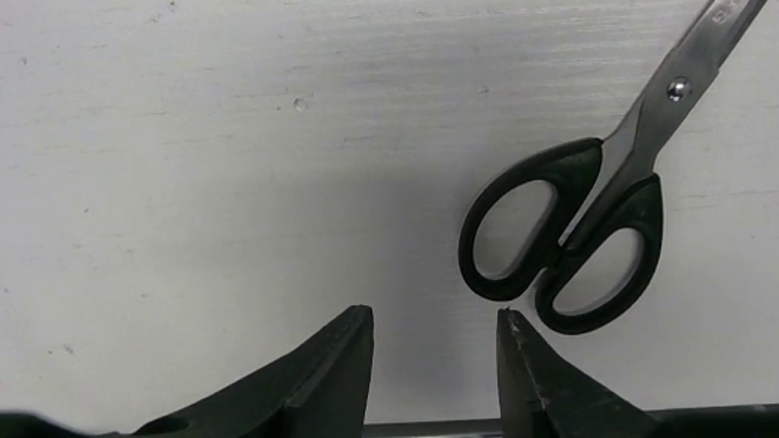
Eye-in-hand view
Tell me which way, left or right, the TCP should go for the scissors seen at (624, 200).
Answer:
Right
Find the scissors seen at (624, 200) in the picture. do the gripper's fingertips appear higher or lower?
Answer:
Lower
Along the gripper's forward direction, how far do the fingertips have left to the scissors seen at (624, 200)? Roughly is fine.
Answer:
5 cm
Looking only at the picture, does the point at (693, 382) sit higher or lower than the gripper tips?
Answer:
Lower
